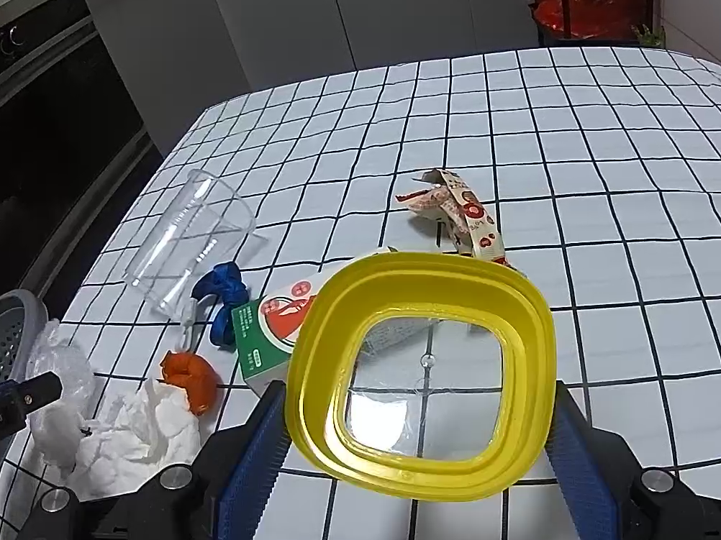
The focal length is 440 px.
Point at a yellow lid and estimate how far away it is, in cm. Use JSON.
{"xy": [375, 288], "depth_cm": 13.5}
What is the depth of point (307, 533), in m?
0.173
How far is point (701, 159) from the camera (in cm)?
29.1
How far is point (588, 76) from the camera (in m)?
0.408
